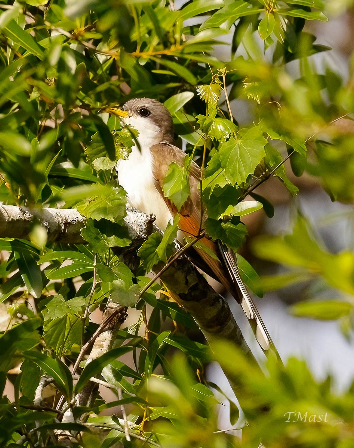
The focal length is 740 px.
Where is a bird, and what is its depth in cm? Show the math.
Location: (154, 198)
Opposite edges: (121, 106), (277, 355)
Apparent size = sqrt((277 - 121)**2 + (355 - 106)**2) = 294 px
Actual size ~ 25.5 cm
Distance from the camera = focal length * actual size / apparent size = 740 * 25.5 / 294 = 64.2 cm
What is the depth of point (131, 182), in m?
0.64
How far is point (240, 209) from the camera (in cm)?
45.5
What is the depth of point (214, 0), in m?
0.52
